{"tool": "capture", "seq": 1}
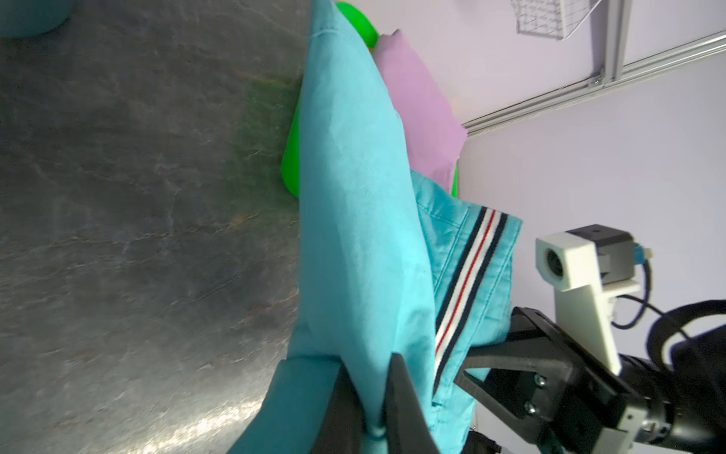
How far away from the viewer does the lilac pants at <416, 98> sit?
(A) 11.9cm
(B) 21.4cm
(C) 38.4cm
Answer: C
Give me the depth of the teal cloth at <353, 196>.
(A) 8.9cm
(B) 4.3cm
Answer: A
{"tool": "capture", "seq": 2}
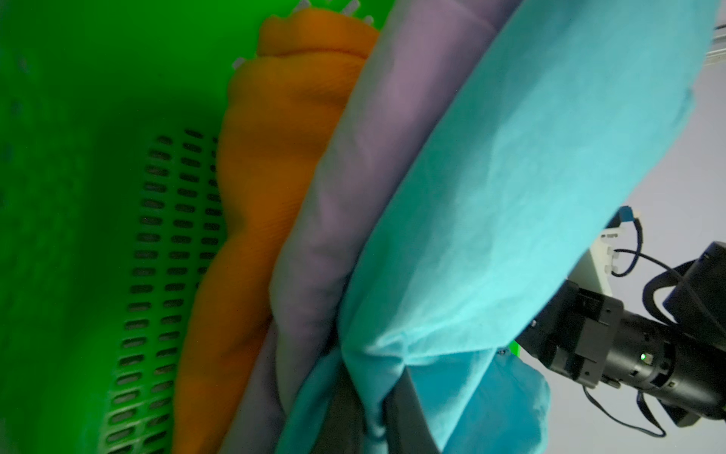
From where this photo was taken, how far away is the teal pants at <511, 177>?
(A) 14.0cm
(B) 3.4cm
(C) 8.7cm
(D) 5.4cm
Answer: D
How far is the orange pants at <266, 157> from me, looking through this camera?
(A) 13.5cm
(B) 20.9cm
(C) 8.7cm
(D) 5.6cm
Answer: C
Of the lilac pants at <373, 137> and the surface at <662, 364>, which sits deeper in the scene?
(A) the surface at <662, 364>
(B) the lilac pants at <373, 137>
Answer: A
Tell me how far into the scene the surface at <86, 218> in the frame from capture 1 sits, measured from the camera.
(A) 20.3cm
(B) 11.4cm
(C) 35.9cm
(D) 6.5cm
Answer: A
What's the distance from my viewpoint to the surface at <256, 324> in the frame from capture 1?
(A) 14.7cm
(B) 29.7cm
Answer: B
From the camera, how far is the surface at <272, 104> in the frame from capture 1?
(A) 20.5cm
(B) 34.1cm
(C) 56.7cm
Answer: B
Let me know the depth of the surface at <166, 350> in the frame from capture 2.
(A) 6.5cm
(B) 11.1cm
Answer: B
